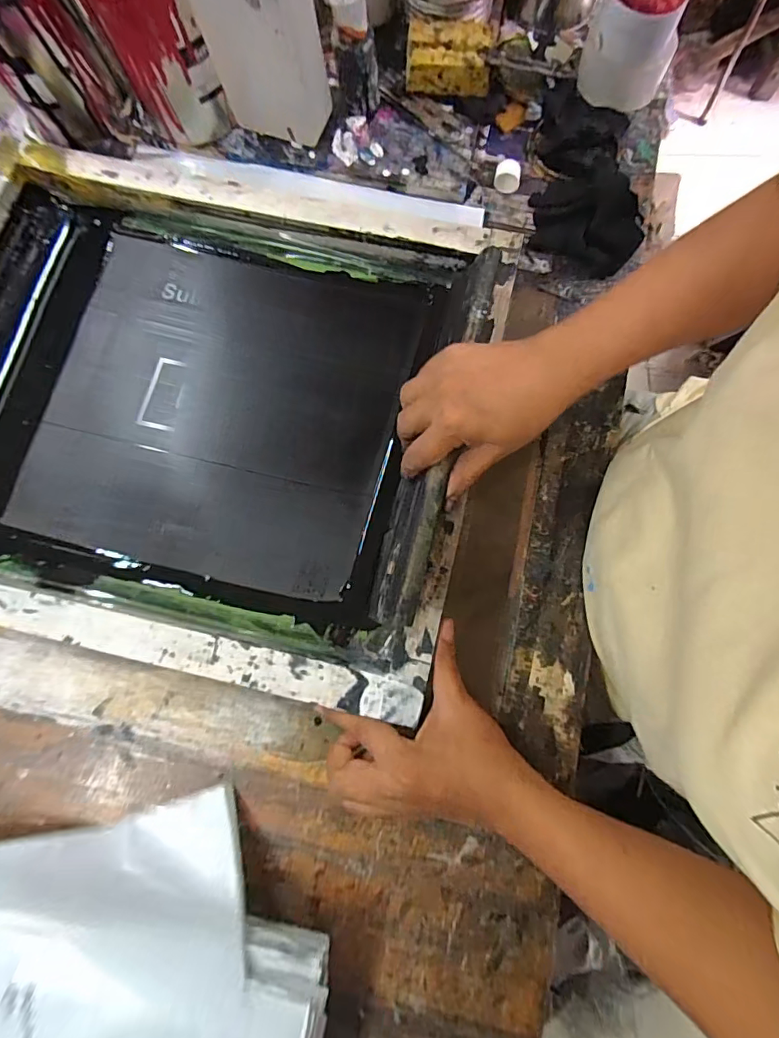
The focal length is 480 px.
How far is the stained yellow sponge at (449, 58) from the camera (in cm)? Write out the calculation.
Edge pixels: (406, 48), (492, 48)
Actual size ≈ 9.6 cm
Size in the image = 492 − 406 = 86 px
Depth = focal length × actual size ÷ size in the image = 480 × 9.6 ÷ 86 = 53.6 cm
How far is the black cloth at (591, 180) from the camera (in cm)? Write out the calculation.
Edge pixels: (575, 84), (575, 276)
Actual size ≈ 20.7 cm
Size in the image = 276 − 84 = 192 px
Depth = focal length × actual size ÷ size in the image = 480 × 20.7 ÷ 192 = 51.8 cm
